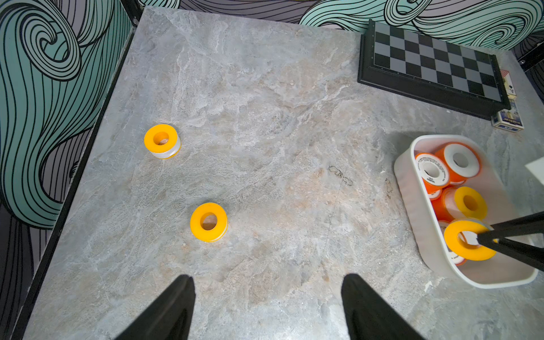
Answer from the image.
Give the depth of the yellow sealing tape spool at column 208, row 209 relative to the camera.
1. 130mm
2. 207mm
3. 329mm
3
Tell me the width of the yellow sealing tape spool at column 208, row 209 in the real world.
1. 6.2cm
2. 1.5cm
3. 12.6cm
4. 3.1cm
1
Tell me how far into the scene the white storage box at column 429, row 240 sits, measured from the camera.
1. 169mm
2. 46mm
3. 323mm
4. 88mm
3
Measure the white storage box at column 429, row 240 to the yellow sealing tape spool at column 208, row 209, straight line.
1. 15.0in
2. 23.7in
1
